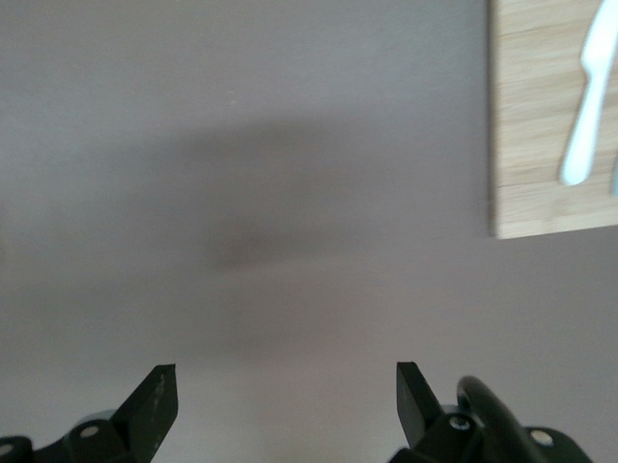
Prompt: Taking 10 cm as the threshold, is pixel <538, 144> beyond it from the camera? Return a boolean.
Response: True

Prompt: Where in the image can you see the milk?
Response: Not in this picture.

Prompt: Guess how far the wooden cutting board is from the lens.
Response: 33.7 cm.

